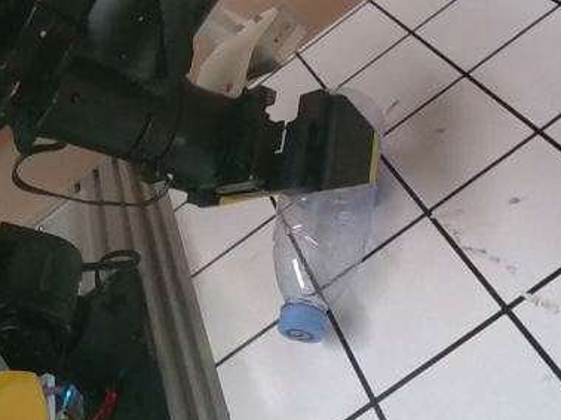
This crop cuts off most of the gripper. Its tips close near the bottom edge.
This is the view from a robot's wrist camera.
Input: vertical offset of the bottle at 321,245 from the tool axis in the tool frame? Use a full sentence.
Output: The up/down offset of the bottle at 321,245 from the tool axis, in the end effector's frame, is 151 millimeters down.
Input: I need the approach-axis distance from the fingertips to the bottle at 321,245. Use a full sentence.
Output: Along the tool axis, the bottle at 321,245 sits beyond the tool tip by 283 millimeters.
